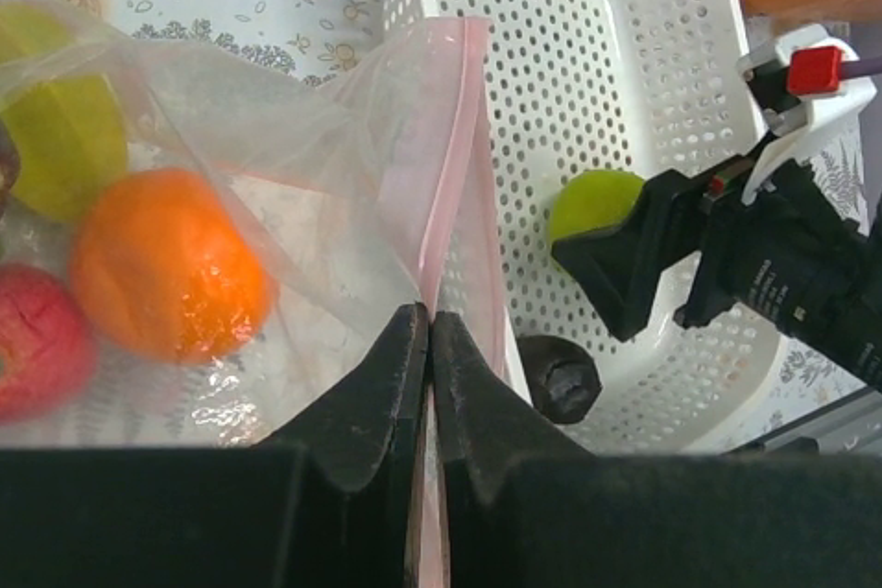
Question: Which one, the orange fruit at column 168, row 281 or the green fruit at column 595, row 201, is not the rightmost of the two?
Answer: the orange fruit

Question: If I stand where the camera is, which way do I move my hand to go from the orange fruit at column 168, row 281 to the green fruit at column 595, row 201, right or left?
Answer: right

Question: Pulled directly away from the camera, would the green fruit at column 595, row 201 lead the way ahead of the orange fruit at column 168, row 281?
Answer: yes

